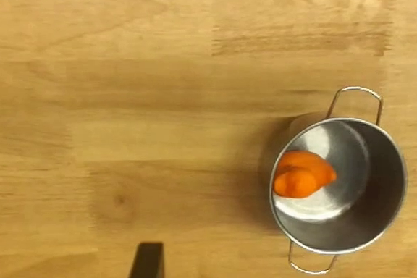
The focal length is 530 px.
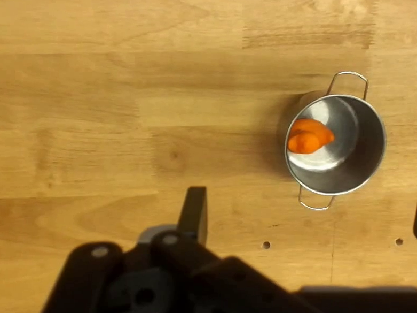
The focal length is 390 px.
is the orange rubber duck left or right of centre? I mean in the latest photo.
Right.
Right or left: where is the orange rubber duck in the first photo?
Right.
